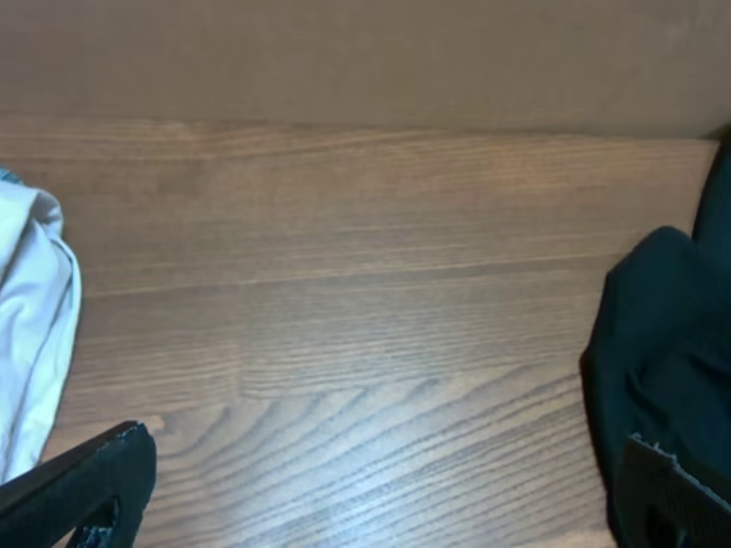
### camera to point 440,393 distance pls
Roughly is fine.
359 mm

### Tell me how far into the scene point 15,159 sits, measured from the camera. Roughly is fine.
380 mm

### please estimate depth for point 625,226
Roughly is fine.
495 mm

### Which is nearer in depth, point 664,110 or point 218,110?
point 218,110

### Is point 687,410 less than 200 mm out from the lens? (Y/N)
N

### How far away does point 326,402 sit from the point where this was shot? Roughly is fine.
337 mm

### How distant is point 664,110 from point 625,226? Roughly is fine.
166 mm

